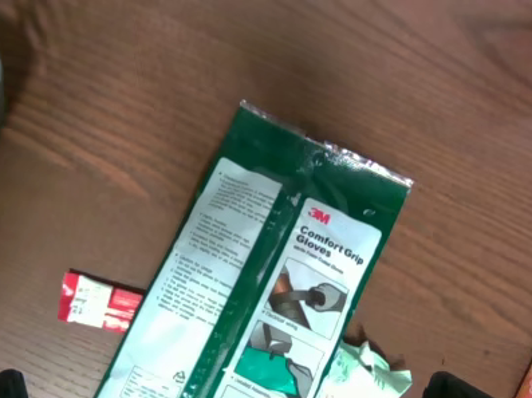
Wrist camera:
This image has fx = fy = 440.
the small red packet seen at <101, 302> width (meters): 0.033
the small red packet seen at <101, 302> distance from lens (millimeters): 304
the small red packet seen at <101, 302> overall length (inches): 2.1
